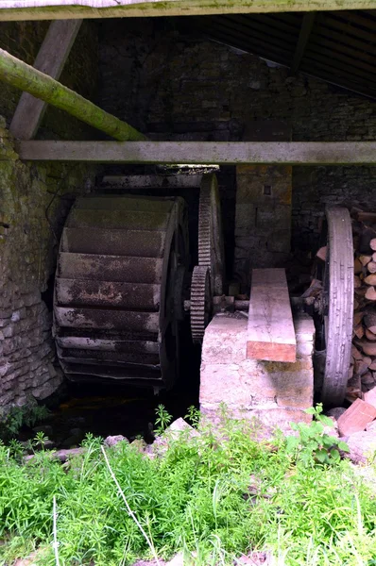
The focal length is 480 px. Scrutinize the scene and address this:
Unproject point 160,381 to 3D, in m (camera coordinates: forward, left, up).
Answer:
(5.04, 0.29, -1.03)

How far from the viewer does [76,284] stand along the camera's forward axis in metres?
4.75

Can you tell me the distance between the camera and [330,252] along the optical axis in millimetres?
3695

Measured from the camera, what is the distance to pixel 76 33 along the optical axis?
416cm

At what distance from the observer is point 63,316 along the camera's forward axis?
15.6ft

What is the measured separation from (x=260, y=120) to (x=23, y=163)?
3853 millimetres

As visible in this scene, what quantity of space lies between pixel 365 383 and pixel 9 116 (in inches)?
153

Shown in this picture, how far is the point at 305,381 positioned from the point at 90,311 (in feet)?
7.79

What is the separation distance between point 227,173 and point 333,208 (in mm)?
3303

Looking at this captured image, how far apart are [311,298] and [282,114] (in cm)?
406

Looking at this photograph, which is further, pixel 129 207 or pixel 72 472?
pixel 129 207

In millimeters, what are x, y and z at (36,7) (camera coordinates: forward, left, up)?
(2250, 705, 1285)

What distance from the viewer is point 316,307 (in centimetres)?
399

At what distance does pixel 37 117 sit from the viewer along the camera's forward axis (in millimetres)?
4270

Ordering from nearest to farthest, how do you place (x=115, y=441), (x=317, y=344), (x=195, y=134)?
(x=115, y=441)
(x=317, y=344)
(x=195, y=134)

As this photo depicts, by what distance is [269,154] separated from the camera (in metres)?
4.29

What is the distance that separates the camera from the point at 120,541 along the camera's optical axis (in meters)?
2.06

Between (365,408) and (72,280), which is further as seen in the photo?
(72,280)

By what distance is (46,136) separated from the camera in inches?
199

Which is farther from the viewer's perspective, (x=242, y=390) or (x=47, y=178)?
(x=47, y=178)

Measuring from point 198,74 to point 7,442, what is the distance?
570 centimetres

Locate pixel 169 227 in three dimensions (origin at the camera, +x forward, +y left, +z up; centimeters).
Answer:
(491, 19, 56)

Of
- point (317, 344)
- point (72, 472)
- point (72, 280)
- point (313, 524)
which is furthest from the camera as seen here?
point (72, 280)
